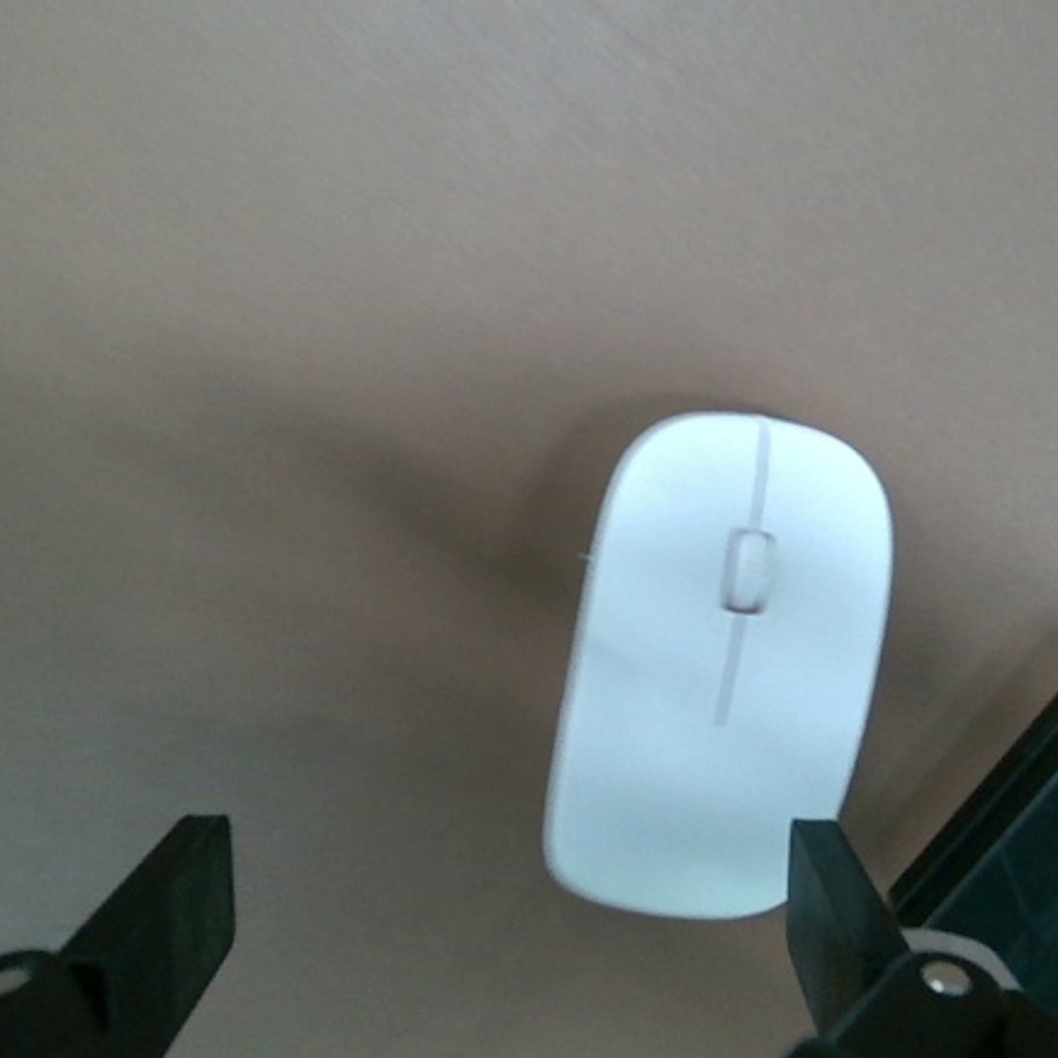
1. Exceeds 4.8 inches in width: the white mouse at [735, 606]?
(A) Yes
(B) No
B
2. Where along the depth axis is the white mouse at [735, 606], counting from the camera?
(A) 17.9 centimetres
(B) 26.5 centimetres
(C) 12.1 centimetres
A
